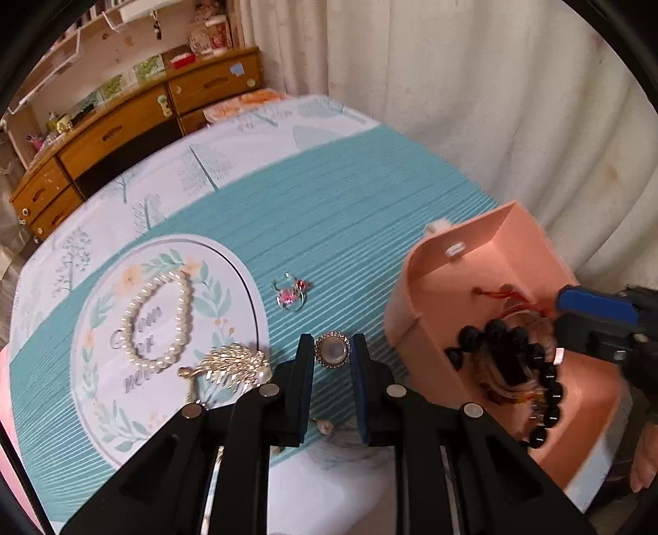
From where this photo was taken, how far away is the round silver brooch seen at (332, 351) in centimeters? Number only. 13
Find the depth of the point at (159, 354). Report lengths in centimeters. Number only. 14
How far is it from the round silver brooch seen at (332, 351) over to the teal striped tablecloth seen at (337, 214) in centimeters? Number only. 12
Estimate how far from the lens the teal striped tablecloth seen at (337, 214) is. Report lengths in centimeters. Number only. 20
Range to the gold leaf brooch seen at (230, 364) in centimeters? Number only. 13
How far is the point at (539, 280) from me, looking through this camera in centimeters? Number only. 14
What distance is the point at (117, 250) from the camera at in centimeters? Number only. 19
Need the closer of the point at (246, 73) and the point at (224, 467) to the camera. point at (224, 467)
